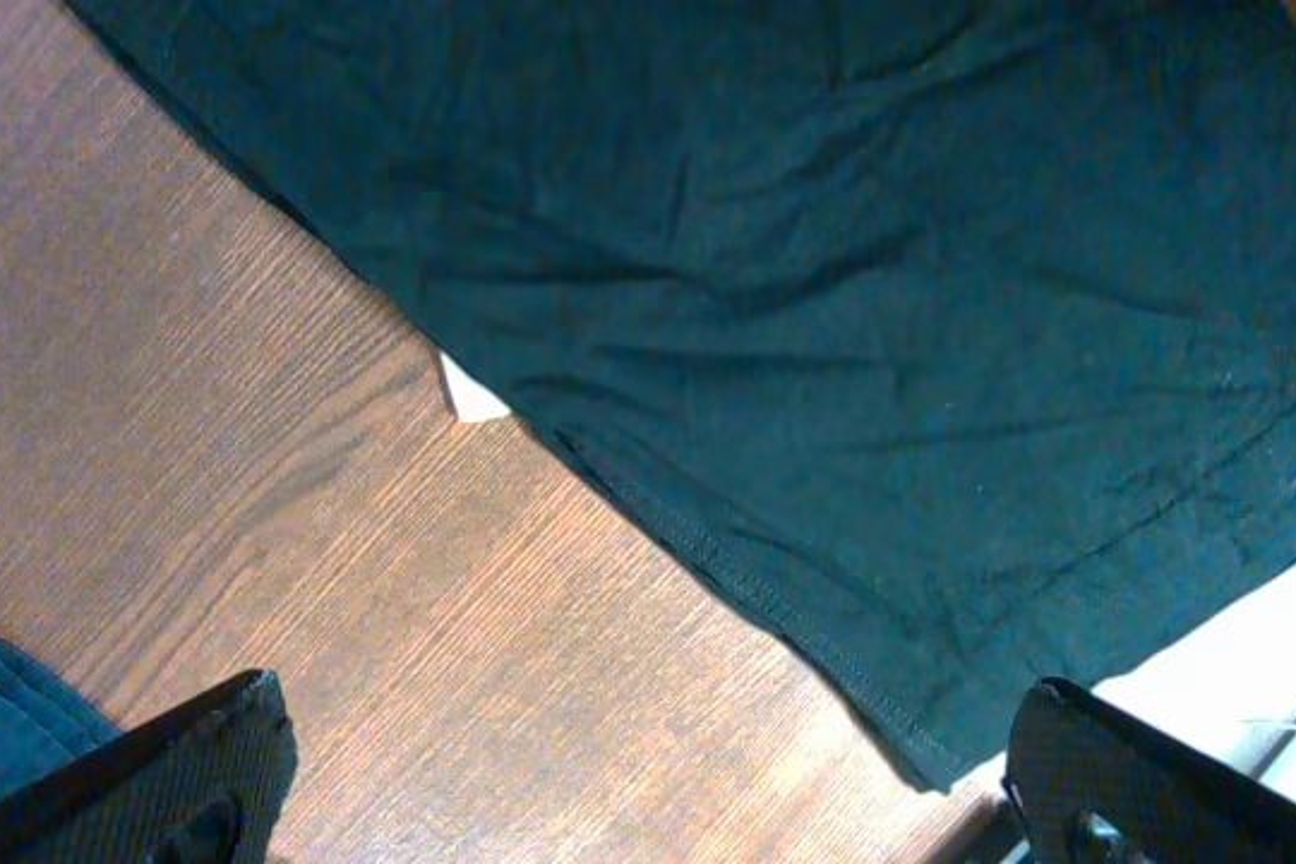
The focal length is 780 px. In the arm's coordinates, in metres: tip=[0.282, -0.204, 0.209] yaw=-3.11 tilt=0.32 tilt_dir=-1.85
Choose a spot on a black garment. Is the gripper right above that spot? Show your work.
Black garment: at (927, 279)
Where the gripper would land: (597, 451)
Offset right in the picture ≈ 0.130 m
Offset up in the picture ≈ 0.068 m
Picture right, in the arm's axes = (cos(yaw), sin(yaw)) = (cos(-3.11), sin(-3.11)) = (-1.000, -0.032)
Picture up, in the arm's axes = (-sin(yaw), cos(yaw)) = (0.032, -1.000)
Move = offset right × picture right + offset up × picture up = 0.130 × (-1.000, -0.032) + 0.068 × (0.032, -1.000) = (-0.128, -0.072) m
Target = tip + move = (0.282, -0.204) + (-0.128, -0.072) = (0.154, -0.276) m
Length of the move = √((-0.128)² + (-0.072)²) = 0.147 m
Lined up (within 0.02 m)? 0.147 ≥ 0.02, so no
